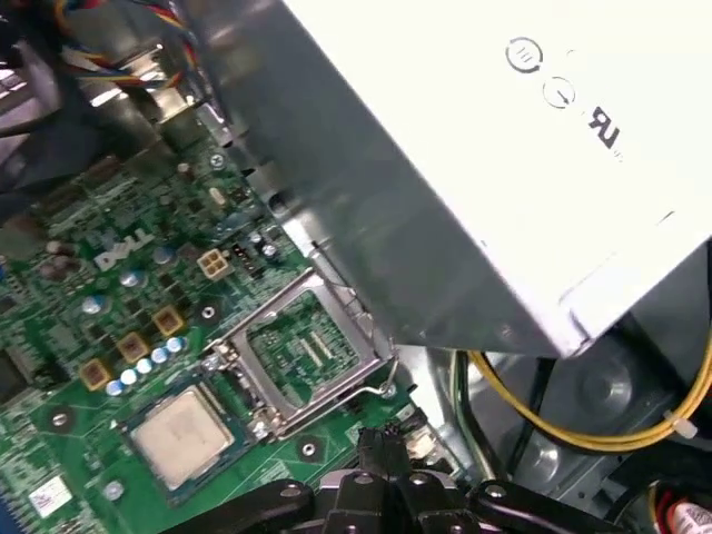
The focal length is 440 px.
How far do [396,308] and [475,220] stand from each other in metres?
0.085

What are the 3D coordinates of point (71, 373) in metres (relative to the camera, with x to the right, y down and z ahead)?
(-0.122, 0.043, 0.187)

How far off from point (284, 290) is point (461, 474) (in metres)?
0.114

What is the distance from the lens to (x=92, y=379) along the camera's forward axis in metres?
0.182

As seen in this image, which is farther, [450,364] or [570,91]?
[450,364]

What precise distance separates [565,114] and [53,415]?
0.215 meters

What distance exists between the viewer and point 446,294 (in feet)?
0.304

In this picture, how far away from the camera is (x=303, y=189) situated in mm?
155

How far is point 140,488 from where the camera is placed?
0.183 meters

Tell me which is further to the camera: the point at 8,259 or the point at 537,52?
the point at 8,259

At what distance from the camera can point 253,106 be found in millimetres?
137

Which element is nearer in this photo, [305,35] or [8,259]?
[305,35]

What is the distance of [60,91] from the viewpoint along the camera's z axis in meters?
0.126

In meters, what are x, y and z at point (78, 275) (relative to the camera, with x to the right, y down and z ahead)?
(-0.123, 0.001, 0.193)

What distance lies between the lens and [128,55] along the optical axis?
166 mm

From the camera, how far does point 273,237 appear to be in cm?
20.3

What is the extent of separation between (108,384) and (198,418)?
39 millimetres

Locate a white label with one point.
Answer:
(501,167)
